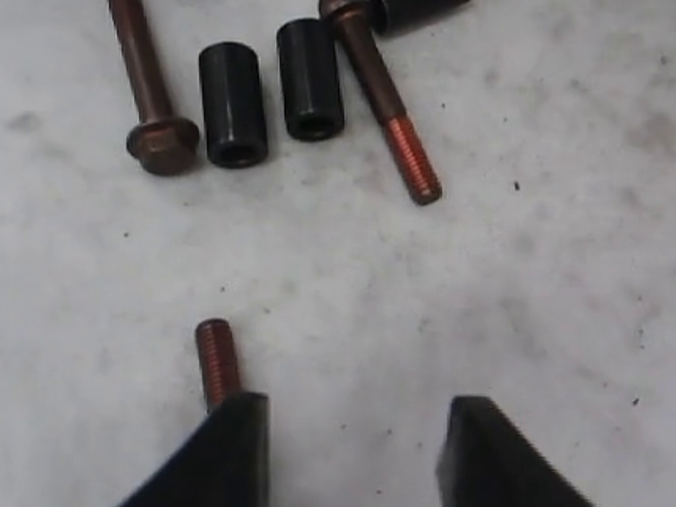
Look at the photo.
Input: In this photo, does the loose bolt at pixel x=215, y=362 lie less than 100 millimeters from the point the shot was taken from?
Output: nope
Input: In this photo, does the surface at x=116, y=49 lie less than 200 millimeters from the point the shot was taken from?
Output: nope
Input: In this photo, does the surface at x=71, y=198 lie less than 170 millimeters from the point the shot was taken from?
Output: nope
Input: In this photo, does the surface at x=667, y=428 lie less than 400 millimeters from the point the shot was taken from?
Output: yep
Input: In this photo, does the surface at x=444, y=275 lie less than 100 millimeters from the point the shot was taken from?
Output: nope
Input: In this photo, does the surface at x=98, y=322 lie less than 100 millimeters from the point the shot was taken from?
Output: nope
